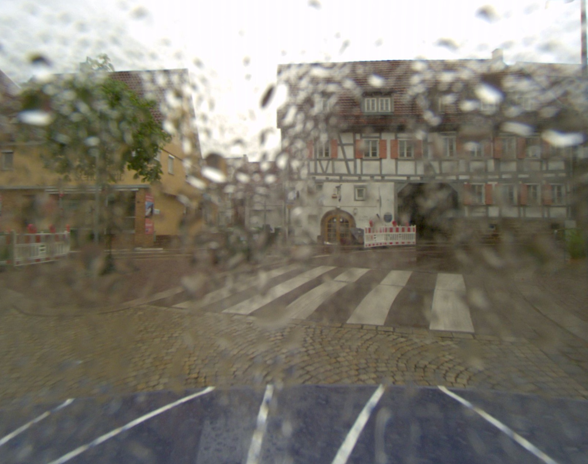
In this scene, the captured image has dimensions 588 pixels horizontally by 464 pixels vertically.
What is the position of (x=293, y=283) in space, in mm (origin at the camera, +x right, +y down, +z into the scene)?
(-33, 1210, 7980)

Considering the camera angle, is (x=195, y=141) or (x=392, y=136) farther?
(x=195, y=141)

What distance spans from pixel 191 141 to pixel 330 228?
12258 millimetres

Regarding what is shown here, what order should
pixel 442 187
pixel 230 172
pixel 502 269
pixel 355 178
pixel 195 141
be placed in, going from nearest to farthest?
pixel 502 269, pixel 355 178, pixel 442 187, pixel 195 141, pixel 230 172

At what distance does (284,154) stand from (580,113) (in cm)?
1733

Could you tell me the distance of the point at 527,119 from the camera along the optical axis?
20236 mm

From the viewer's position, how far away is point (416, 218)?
89.8 ft

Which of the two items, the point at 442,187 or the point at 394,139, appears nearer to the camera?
the point at 394,139

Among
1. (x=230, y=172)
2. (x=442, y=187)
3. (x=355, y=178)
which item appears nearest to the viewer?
(x=355, y=178)

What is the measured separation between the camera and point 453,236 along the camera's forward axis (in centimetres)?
2116

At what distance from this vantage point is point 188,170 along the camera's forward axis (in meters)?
23.7

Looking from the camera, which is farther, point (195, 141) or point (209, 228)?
point (209, 228)

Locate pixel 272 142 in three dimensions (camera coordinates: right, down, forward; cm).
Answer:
(-131, -527, 1923)

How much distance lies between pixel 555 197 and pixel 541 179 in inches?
86.8

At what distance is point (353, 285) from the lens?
771cm

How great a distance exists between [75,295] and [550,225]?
936 inches

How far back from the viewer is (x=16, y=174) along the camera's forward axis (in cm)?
1834

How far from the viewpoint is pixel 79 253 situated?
14964 millimetres

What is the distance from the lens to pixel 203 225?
32791 millimetres

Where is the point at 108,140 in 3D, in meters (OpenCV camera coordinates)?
(-4.83, -2.38, 8.24)

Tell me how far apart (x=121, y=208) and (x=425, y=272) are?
1732 centimetres

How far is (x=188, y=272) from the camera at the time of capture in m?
9.36

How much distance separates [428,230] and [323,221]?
9311 mm
